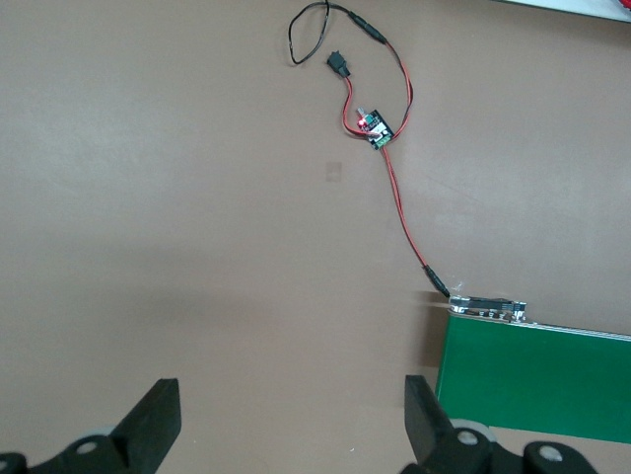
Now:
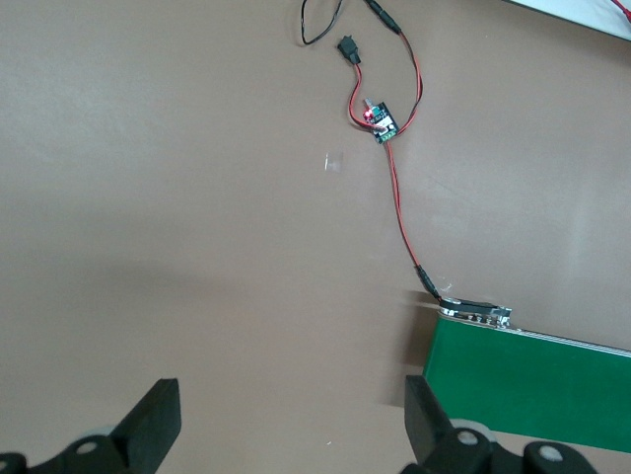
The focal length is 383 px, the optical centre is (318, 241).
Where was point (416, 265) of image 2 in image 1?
[424, 265]
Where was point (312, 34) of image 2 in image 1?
[301, 53]
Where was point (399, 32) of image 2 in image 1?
[385, 41]
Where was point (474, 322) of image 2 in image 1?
[486, 318]
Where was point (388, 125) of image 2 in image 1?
[382, 131]
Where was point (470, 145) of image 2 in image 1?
[467, 142]
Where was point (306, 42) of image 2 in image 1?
[296, 62]
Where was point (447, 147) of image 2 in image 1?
[443, 147]
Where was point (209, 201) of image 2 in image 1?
[218, 219]
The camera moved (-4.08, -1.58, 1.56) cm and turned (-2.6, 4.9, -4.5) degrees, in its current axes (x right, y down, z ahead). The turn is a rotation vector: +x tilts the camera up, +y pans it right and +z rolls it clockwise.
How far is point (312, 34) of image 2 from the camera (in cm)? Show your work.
Match in image 1: (301, 53)
Lens distortion: small
Without the rotation = (301, 53) rotated by (2.6, -4.9, 4.5) degrees = (283, 28)
Shift in x = 283 - 312 = -29 px
Pixels from centre = 283 - 318 = -35 px
Depth = (focal length * move right - pixels from centre * move ahead) / shift = (383 * (-4.08) - (-35) * 1.56) / (-29) = (-1562.64 - (-54.6)) / (-29) = -1508.04 / (-29) = 52.0 cm
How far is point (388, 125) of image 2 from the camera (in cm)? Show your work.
Match in image 1: (382, 131)
Lens distortion: small
Without the rotation = (382, 131) rotated by (2.6, -4.9, 4.5) degrees = (358, 117)
Shift in x = 358 - 388 = -30 px
Pixels from centre = 358 - 318 = 40 px
Depth = (focal length * move right - pixels from centre * move ahead) / shift = (383 * (-4.08) - 40 * 1.56) / (-30) = (-1562.64 - 62.4) / (-30) = -1625.04 / (-30) = 54.2 cm
